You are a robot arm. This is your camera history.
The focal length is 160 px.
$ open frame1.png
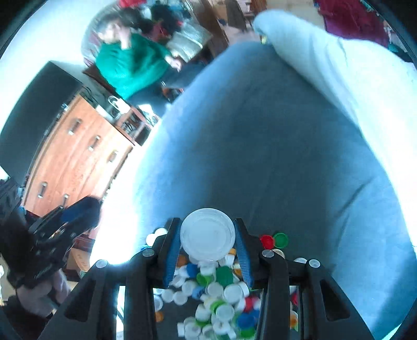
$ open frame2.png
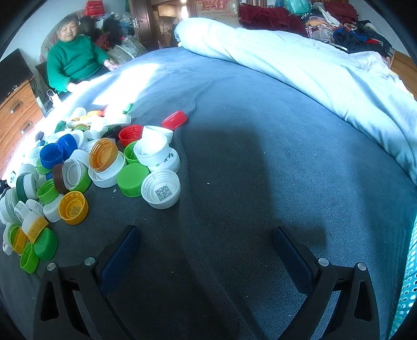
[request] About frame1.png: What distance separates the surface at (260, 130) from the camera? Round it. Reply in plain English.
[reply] In camera coordinates, the surface at (260, 130) has a depth of 40 centimetres.
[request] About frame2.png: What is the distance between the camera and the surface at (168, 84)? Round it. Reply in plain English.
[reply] The surface at (168, 84) is at a depth of 28 centimetres.
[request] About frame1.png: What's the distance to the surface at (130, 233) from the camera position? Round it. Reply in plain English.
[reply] From where the picture was taken, the surface at (130, 233) is about 41 centimetres away.
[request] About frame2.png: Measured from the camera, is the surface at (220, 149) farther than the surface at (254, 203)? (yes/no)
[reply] Yes
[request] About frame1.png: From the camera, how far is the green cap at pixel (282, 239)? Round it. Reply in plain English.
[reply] The scene depth at the green cap at pixel (282, 239) is 27 centimetres.
